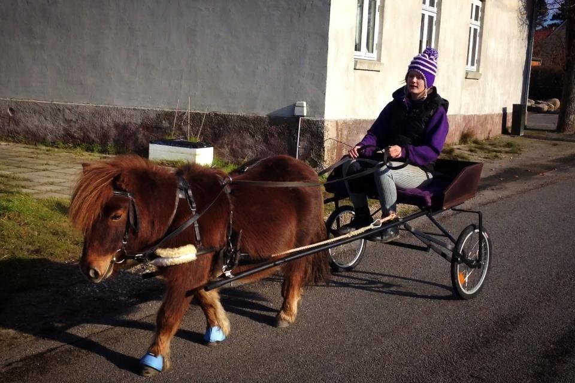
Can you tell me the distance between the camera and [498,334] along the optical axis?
183 inches

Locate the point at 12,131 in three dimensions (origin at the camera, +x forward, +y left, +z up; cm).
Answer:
(1333, 600, 130)

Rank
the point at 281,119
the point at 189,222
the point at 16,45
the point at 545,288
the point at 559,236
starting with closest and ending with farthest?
the point at 189,222 < the point at 545,288 < the point at 559,236 < the point at 281,119 < the point at 16,45

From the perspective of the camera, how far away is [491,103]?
18.2 m

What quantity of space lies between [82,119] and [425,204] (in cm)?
937

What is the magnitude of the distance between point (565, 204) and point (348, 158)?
5.54 m

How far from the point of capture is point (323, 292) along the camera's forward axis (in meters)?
5.50

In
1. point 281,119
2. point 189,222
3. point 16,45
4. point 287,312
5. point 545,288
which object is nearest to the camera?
point 189,222

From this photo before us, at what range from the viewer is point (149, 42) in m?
12.0

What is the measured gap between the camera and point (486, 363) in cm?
414

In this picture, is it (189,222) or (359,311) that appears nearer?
(189,222)

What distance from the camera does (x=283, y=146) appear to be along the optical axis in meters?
11.0

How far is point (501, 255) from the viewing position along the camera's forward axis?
21.9 ft

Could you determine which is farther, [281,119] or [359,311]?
[281,119]

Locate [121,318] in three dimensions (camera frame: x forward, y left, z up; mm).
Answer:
(4793, 1303, -998)

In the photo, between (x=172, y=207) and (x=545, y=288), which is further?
(x=545, y=288)

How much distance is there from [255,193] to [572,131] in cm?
1895

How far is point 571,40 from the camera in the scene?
63.0ft

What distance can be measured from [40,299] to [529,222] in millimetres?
6177

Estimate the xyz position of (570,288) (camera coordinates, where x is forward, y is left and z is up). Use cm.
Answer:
(568, -263, -90)

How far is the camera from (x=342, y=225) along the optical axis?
580cm

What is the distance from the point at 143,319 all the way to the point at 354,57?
7954 millimetres

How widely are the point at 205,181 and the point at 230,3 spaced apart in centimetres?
781
